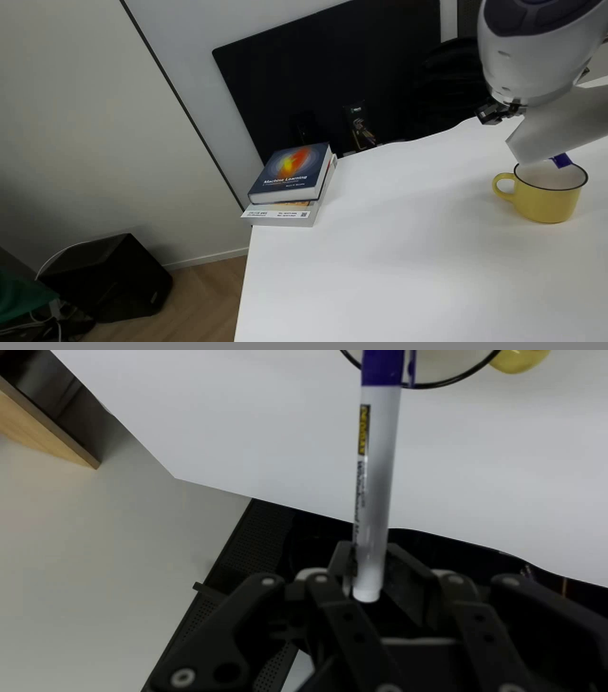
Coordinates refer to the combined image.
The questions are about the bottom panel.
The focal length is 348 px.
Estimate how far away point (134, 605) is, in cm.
109.0
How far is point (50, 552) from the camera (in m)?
1.171
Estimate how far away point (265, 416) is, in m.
0.438
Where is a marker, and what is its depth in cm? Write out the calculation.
Pixel: (377, 463)
Endpoints: (357, 473), (391, 477)
Size in pixels = √((391 − 357)² + (477 − 473)²) = 34 px
Physical size ≈ 1.4 cm
Depth = focal length × physical size ÷ size in pixels = 348 × 1.4 ÷ 34 = 14.3 cm
